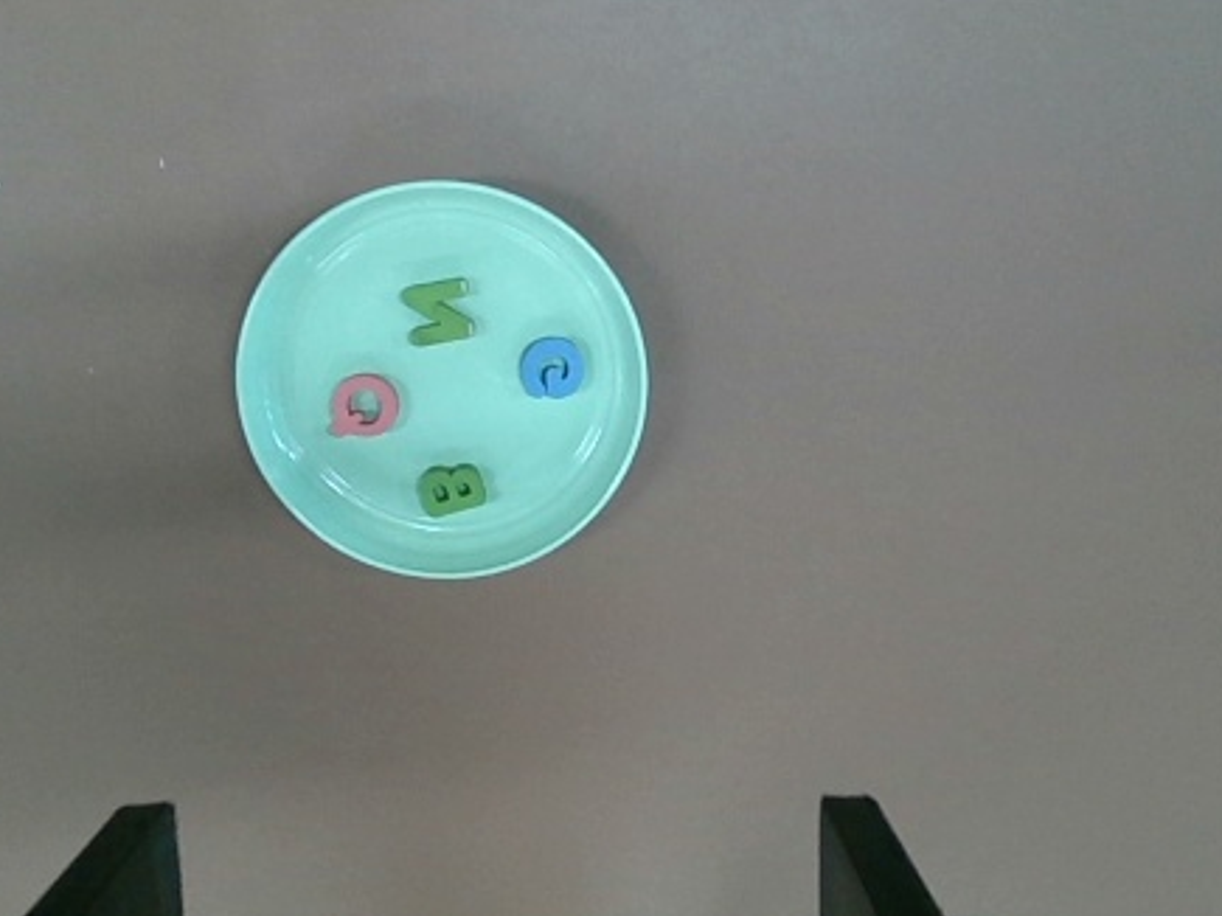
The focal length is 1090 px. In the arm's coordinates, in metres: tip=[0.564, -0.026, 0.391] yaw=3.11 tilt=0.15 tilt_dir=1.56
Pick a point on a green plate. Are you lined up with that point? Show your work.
Green plate: pixel (442, 349)
Going straight down, the gripper lands at: (536, 333)
Offset right in the picture: about -0.047 m
Offset up in the picture: about -0.007 m
Picture right, in the arm's axes = (cos(yaw), sin(yaw)) = (cos(3.11), sin(3.11)) = (-1.000, 0.032)
Picture up, in the arm's axes = (-sin(yaw), cos(yaw)) = (-0.032, -1.000)
Move = offset right * picture right + offset up * picture up = -0.047 * (-1.000, 0.032) + (-0.007) * (-0.032, -1.000) = (0.047, 0.005) m
Target = tip + move = (0.564, -0.026) + (0.047, 0.005) = (0.611, -0.021) m
Distance to move = sqrt(0.047^2 + 0.005^2) = 0.047 m
Lined up (within 0.02 m)? 0.047 >= 0.02, so no
